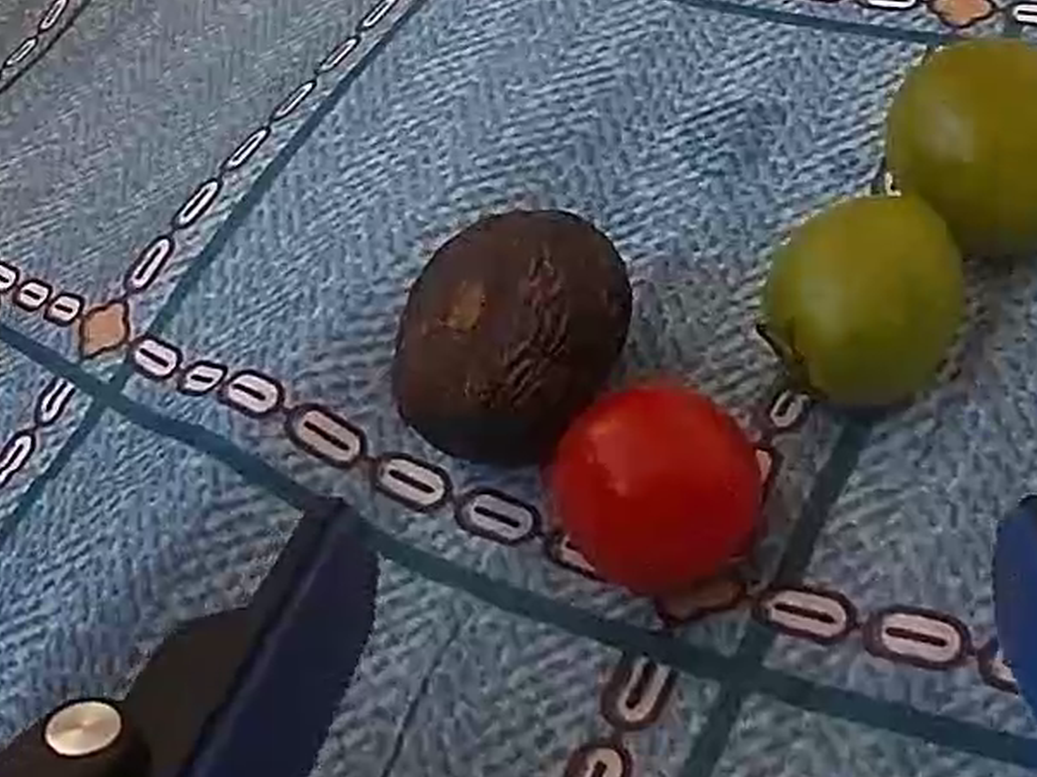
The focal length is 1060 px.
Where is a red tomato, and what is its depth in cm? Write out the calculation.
Position in the image: (653, 479)
Opposite edges: (583, 412), (730, 559)
Size in the image = sqrt((730 - 583)^2 + (559 - 412)^2) = 208 px
Actual size: about 2.6 cm
Distance = focal length * actual size / size in the image = 1060 * 2.6 / 208 = 13.2 cm
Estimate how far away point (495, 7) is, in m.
0.229
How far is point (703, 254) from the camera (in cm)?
17.9
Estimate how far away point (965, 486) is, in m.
0.141
